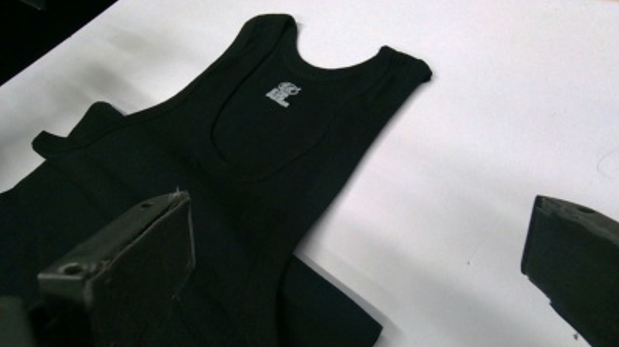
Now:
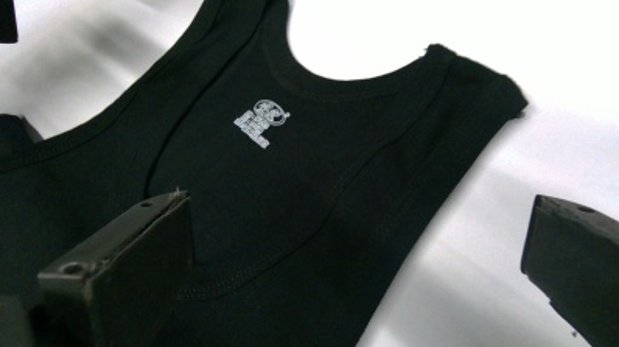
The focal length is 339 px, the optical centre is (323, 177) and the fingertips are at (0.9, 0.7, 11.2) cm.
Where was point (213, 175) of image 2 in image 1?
[254, 123]
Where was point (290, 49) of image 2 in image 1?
[299, 53]
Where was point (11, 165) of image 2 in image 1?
[111, 128]
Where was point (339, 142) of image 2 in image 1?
[330, 100]
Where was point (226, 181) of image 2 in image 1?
[262, 125]
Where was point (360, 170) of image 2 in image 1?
[342, 112]
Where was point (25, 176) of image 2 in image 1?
[127, 131]
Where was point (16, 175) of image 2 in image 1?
[118, 133]
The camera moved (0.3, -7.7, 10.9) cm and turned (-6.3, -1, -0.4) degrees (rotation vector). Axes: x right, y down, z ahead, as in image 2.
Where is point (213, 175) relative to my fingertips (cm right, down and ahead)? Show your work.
In image 1: (254, 123)
Lens distortion: small
Corrected for the turn = (254, 123) rotated by (6.3, 1, 0.4) degrees = (259, 84)
Shift in y = 84 - 175 = -91 px
Pixels from centre = 84 - 177 = -93 px
Depth = (focal length × move down - pixels from centre × move ahead) / shift = (339 × (-7.7) - (-93) × 10.9) / (-91) = (-2610.3 - (-1013.7)) / (-91) = -1596.6 / (-91) = 17.5 cm
Right of the camera = (x - centre x) × depth / focal length = (213 - 323) × 17.5 / 339 = -5.7 cm
Down from the camera = (y - centre y) × depth / focal length = (175 - 177) × 17.5 / 339 = -0.1 cm
Offset = (right, down, depth) - fingertips = (-5.7, -0.1, 17.5) - (0.9, 0.7, 11.2) = (-6.6, -0.8, 6.3) cm
Between the fingers? no
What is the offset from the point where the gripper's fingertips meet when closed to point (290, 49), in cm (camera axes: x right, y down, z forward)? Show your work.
In image 1: (299, 53)
Lens distortion: small
Corrected for the turn = (299, 53) rotated by (6.3, 1, 0.4) degrees = (305, 9)
Shift in y = 9 - 49 = -40 px
Pixels from centre = 9 - 177 = -168 px
Depth = (focal length × move down - pixels from centre × move ahead) / shift = (339 × (-7.7) - (-168) × 10.9) / (-40) = (-2610.3 - (-1831.2)) / (-40) = -779.1 / (-40) = 19.5 cm
Right of the camera = (x - centre x) × depth / focal length = (290 - 323) × 19.5 / 339 = -1.9 cm
Down from the camera = (y - centre y) × depth / focal length = (49 - 177) × 19.5 / 339 = -7.4 cm
Offset = (right, down, depth) - fingertips = (-1.9, -7.4, 19.5) - (0.9, 0.7, 11.2) = (-2.8, -8.1, 8.3) cm
Between the fingers? no
